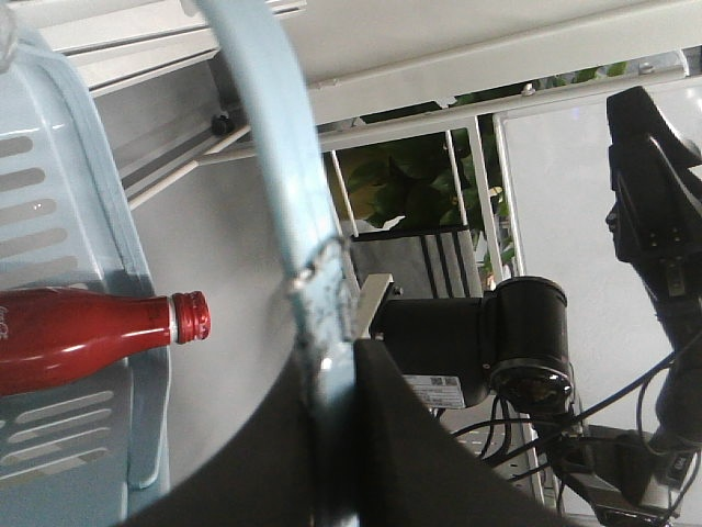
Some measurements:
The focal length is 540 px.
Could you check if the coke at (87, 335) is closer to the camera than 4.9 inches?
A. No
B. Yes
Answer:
A.
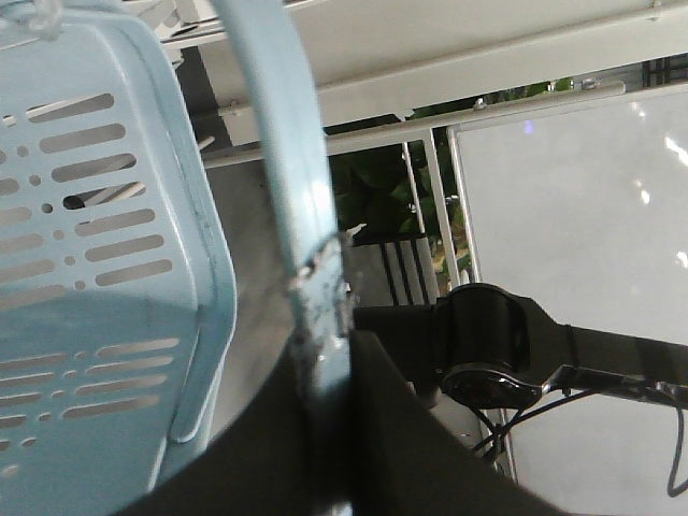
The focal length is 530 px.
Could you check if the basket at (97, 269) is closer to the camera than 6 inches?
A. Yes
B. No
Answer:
B.
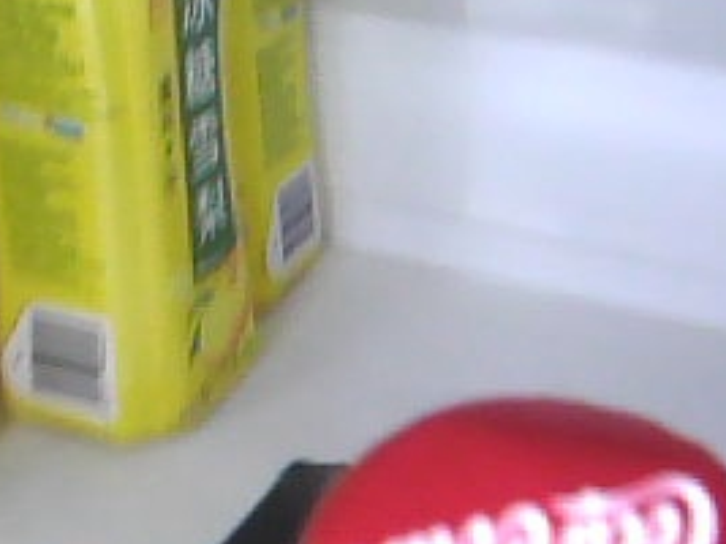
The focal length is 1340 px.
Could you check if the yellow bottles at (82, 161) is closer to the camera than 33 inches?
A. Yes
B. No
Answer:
A.
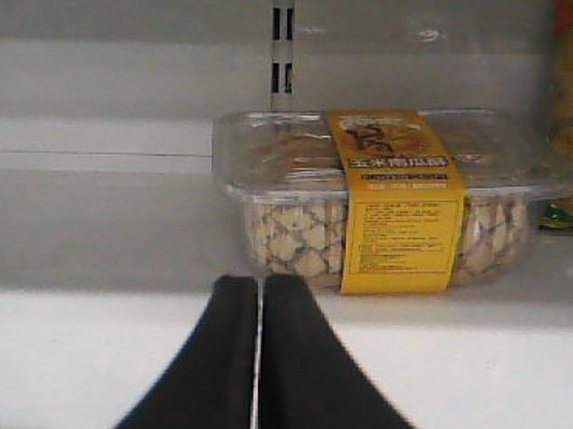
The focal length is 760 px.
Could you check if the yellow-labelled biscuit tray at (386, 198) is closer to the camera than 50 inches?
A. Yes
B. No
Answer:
A.
